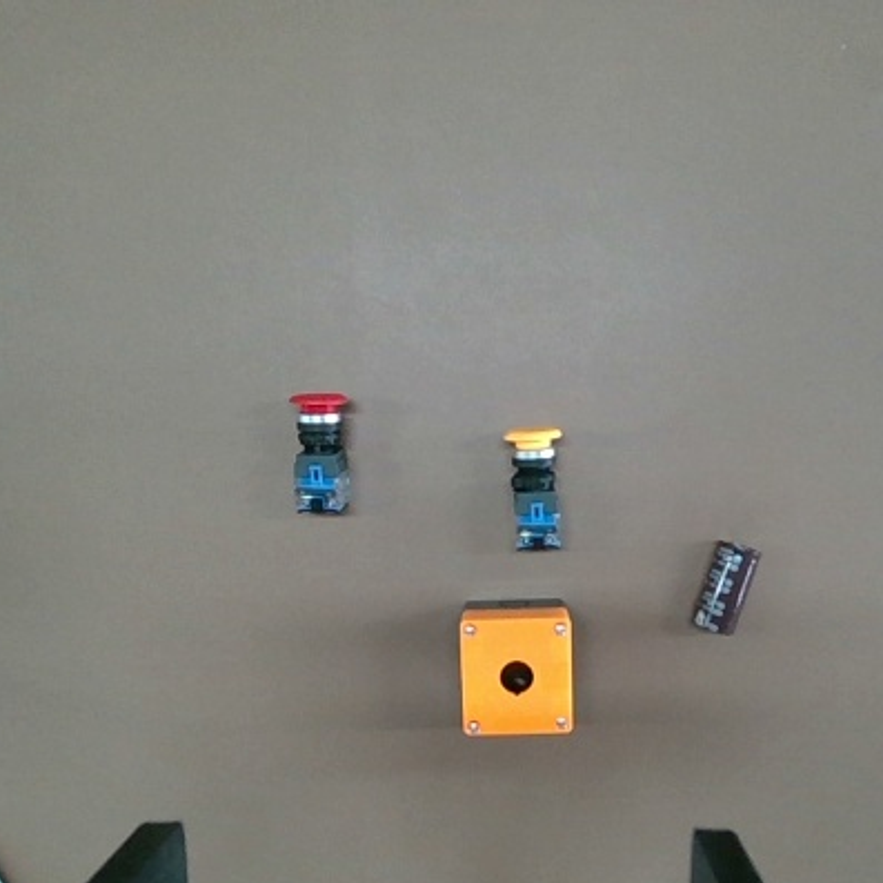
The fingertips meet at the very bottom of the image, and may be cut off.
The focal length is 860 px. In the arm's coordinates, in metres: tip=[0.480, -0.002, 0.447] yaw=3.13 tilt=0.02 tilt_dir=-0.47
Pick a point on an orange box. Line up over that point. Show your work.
Orange box: at (514, 643)
Going straight down, the gripper lands at: (493, 553)
Gap right in the image ≈ 0.015 m
Gap up in the image ≈ -0.051 m
Image right, in the arm's axes = (cos(yaw), sin(yaw)) = (cos(3.13), sin(3.13)) = (-1.000, 0.012)
Image up, in the arm's axes = (-sin(yaw), cos(yaw)) = (-0.012, -1.000)
Move = gap right × image right + gap up × image up = 0.015 × (-1.000, 0.012) + (-0.051) × (-0.012, -1.000) = (-0.014, 0.051) m
Target = tip + move = (0.480, -0.002) + (-0.014, 0.051) = (0.466, 0.049) m
Distance to move = √((-0.014)² + 0.051²) = 0.053 m
Lined up to begin with (within 0.02 m)? 0.053 ≥ 0.02, so no
